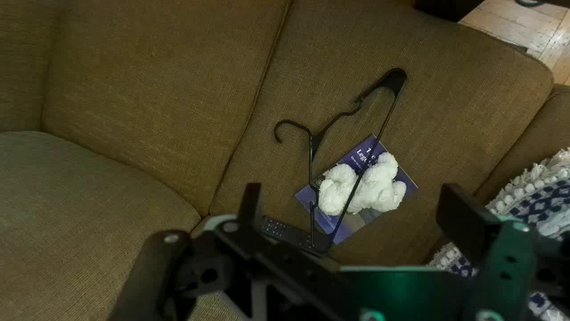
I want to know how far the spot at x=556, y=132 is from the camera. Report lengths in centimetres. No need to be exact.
62 centimetres
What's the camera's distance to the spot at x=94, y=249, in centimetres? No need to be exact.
63 centimetres
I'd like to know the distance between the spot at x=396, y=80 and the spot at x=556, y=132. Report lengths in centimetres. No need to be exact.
31 centimetres
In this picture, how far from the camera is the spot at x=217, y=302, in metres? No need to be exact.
0.61 metres
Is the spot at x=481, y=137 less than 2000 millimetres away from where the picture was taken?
Yes
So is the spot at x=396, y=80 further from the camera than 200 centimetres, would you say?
No
